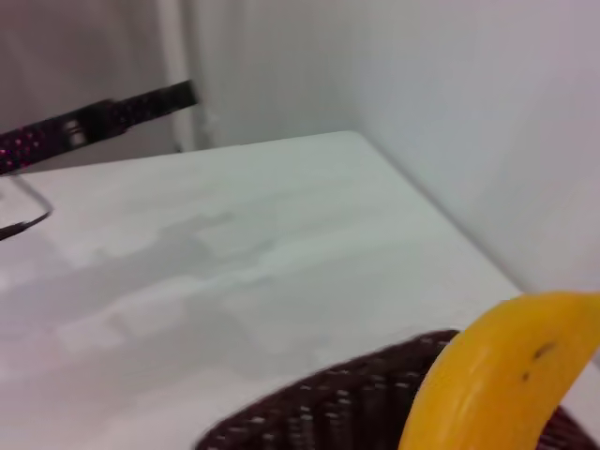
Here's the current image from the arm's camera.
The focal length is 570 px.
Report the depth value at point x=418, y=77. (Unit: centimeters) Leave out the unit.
62.0

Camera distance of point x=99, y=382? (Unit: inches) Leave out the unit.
16.0

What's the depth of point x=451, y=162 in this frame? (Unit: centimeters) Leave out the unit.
60.2

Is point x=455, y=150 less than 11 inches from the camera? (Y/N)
N

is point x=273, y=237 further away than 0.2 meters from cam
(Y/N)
Y

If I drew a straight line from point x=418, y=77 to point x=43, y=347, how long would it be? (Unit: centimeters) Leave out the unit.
44.9

